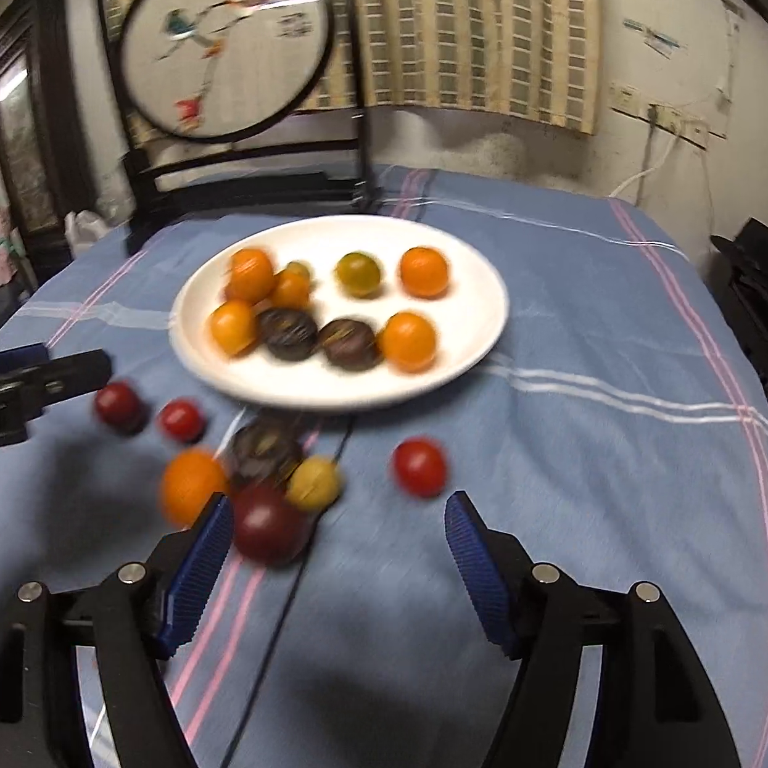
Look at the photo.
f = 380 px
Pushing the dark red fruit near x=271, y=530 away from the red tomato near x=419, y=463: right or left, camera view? Left.
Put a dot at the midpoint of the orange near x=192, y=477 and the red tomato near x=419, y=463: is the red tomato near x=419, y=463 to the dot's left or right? Right.
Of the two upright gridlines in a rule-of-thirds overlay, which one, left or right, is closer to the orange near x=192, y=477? Left.
